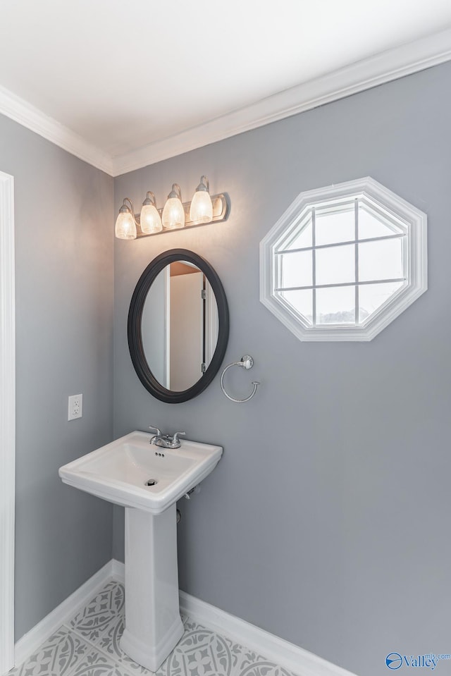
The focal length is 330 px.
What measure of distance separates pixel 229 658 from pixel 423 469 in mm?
1183

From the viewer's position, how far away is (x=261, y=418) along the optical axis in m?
1.47

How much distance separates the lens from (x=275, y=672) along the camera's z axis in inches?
54.5

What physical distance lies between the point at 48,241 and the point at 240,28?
1.15 metres

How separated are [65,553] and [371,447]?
156 cm

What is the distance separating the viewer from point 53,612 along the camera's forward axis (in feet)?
5.16

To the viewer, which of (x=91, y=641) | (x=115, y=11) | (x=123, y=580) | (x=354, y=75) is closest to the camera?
(x=115, y=11)

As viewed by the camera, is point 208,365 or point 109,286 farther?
point 109,286

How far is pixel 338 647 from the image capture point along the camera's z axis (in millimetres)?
1322

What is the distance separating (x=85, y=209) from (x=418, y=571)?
2159 millimetres

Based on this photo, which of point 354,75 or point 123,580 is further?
point 123,580

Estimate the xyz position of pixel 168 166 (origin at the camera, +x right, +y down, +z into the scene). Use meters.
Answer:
(-0.29, -0.89, 1.71)

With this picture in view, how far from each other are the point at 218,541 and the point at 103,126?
6.78ft

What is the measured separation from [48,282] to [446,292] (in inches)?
65.2

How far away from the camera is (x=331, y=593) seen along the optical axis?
1.33 metres

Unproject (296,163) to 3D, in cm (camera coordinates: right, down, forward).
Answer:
(30, -73, 138)

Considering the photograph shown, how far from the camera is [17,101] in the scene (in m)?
1.39

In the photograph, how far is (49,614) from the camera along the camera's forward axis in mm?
1558

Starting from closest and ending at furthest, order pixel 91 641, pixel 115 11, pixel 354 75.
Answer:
pixel 115 11 < pixel 354 75 < pixel 91 641

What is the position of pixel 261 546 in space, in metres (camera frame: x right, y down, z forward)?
(0.16, 0.93, 1.48)

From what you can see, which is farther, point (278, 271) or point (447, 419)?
point (278, 271)

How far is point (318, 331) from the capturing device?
1.33 meters

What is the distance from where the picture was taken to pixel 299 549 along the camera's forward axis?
1.39m
